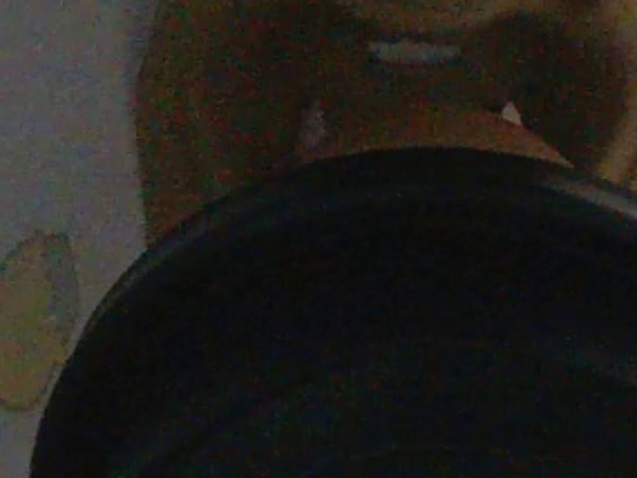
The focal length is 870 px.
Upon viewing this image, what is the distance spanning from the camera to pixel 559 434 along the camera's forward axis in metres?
0.06

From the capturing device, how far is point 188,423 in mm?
69

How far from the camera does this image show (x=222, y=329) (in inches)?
3.11

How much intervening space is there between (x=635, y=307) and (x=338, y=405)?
0.03 metres

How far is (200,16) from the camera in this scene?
0.544ft

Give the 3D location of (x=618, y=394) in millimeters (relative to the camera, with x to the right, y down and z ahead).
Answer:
(23, 12, 63)

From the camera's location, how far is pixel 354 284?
7.5 cm

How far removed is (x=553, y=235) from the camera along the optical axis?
0.07 metres

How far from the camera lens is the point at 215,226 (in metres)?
0.08

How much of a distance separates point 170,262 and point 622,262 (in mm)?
41

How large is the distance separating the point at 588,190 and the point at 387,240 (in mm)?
19

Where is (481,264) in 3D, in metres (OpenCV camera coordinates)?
(0.014, 0.002, 0.075)

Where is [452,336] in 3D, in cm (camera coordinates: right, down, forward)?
(1.0, 0.7, 6.6)

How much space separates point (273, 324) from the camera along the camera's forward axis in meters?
0.07

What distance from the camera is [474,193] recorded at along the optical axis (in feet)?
0.25

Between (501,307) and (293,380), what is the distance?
0.02m

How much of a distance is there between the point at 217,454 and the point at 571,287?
3.3 cm
